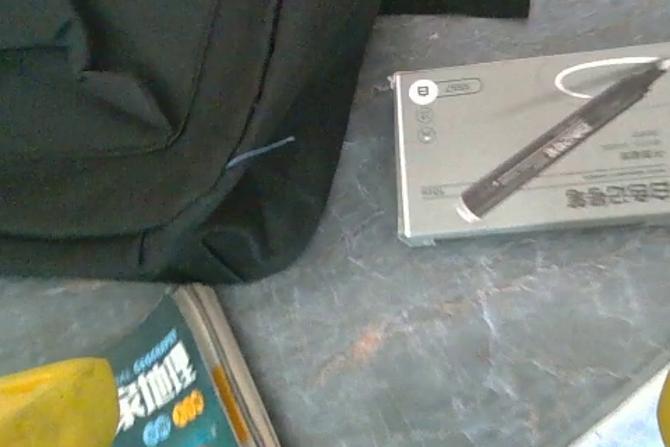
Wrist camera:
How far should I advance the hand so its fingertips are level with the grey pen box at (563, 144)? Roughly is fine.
Around 16 cm forward.
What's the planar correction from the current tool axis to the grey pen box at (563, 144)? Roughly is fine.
Shift 8 cm right and 2 cm down.
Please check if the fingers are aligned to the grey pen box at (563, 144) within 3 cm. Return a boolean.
false
